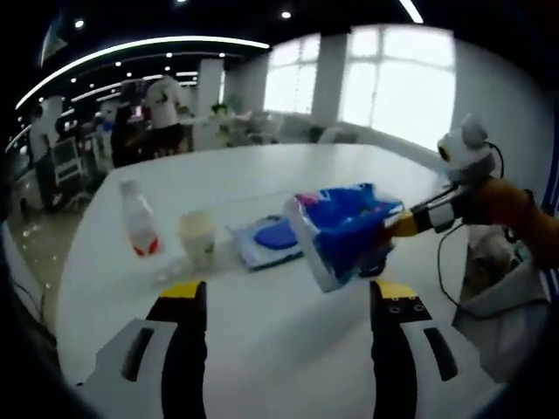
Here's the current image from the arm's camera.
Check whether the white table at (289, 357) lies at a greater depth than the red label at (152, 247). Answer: No.
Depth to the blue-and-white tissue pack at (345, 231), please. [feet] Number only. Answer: 0.5
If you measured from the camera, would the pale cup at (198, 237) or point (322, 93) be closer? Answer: pale cup at (198, 237)
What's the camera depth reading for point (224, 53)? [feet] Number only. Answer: 12.1
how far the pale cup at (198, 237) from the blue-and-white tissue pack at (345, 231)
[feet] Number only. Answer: 0.7
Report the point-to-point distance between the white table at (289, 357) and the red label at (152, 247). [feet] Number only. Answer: 0.8
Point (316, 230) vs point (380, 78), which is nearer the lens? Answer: point (316, 230)
